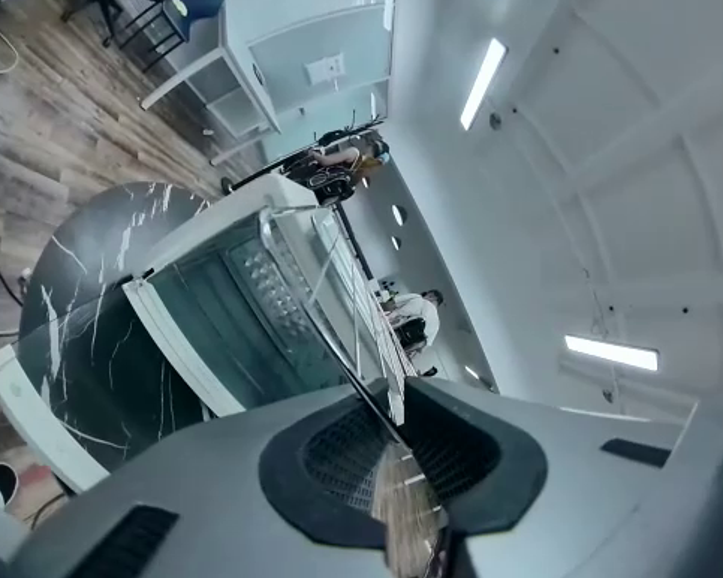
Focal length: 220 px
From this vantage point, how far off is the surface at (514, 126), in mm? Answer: 2246 millimetres
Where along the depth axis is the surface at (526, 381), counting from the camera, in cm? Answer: 312.1 centimetres
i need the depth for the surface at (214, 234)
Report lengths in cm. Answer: 23.7 centimetres
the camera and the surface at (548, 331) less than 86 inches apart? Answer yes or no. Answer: no
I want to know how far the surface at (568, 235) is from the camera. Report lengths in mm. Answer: 2197 millimetres
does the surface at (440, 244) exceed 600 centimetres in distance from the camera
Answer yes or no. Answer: no
